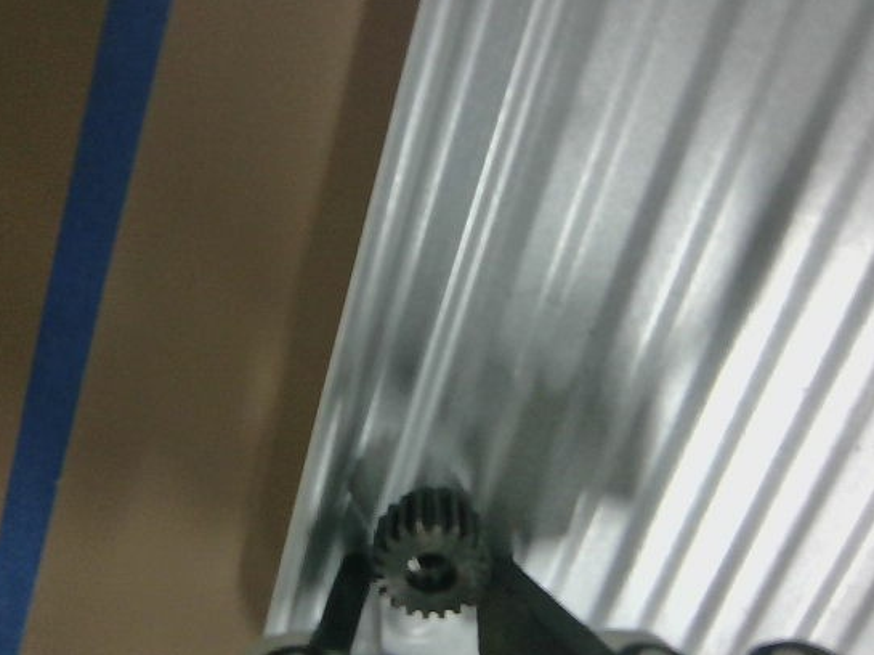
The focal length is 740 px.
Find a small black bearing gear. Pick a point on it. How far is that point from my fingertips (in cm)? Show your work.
Where the fingertips would meet: pixel (433, 601), depth ≈ 16.0 cm
Small black bearing gear: pixel (432, 559), depth ≈ 14.5 cm
Ahead = object depth - fingertip depth = 14.5 - 16.0 = -1.5 cm
Right of the fingertips ≈ -0.1 cm
Down from the fingertips ≈ -1.4 cm
Total distance = √(ahead² + right² + down²) = √((-1.5)² + (-0.1)² + (-1.4)²) = 2.1 cm
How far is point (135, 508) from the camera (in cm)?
14.9
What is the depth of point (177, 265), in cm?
13.2
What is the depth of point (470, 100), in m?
0.117
